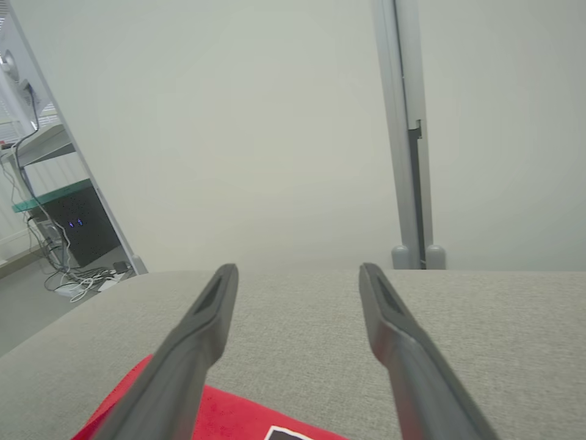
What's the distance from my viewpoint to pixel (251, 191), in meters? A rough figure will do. It's roughly 0.81 meters from the lens.
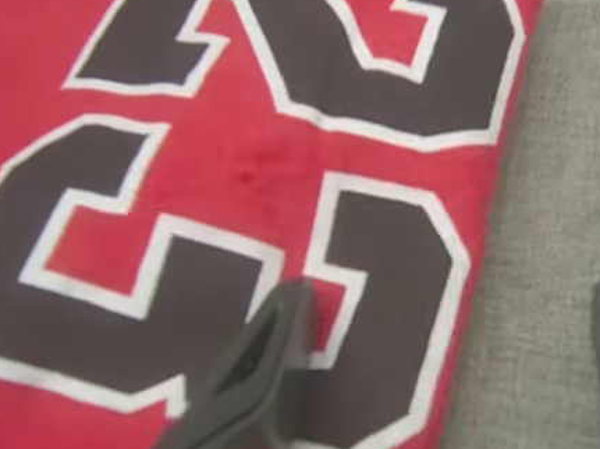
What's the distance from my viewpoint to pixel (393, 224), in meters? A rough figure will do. It's roughly 0.11 meters from the lens.
